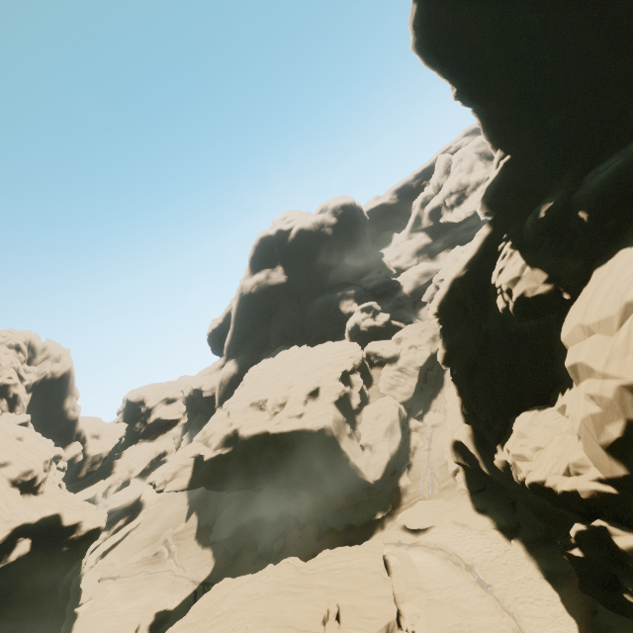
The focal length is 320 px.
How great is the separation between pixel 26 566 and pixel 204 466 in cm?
1920

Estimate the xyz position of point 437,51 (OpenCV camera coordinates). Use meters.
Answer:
(7.44, -16.25, 19.44)

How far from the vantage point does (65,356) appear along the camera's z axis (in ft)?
241

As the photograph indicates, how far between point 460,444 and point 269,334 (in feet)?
175

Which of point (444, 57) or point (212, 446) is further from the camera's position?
point (212, 446)

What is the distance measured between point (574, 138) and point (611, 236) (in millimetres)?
5622

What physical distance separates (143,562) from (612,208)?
76.8m

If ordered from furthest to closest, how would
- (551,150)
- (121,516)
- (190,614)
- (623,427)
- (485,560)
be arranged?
1. (121,516)
2. (190,614)
3. (485,560)
4. (551,150)
5. (623,427)

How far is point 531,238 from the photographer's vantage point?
1797cm

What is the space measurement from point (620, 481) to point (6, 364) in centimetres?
8436

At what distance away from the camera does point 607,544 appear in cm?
1239

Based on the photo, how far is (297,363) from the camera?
56969 millimetres

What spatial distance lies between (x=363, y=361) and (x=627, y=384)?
4092 cm

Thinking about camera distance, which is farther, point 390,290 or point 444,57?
point 390,290

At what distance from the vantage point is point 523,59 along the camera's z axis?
54.0 feet

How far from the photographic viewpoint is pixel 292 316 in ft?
239

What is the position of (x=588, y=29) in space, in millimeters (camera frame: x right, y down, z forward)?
(12692, -13383, 14742)

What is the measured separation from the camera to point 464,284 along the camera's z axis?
23.4m

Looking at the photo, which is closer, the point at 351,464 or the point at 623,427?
the point at 623,427

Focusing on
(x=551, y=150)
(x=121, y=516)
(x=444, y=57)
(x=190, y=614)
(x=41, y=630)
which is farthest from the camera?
(x=121, y=516)

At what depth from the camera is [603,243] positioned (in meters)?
15.1

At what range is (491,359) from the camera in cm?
2289

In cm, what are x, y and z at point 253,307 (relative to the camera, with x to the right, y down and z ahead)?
(-1524, -228, 7681)
